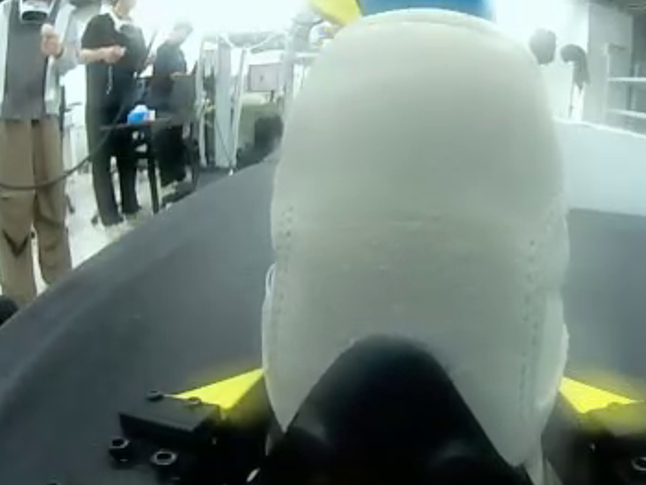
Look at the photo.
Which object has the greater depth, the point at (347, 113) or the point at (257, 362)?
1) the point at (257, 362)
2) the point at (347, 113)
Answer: 1) the point at (257, 362)
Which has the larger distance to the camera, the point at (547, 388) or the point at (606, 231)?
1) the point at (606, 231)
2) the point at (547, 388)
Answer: 1) the point at (606, 231)
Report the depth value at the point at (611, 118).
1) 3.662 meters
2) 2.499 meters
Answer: 1) 3.662 meters
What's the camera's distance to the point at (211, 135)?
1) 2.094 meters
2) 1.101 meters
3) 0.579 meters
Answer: 1) 2.094 meters
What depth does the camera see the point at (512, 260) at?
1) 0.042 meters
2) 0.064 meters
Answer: 2) 0.064 meters
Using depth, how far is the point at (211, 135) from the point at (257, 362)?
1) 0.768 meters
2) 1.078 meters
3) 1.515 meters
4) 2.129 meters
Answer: 4) 2.129 meters
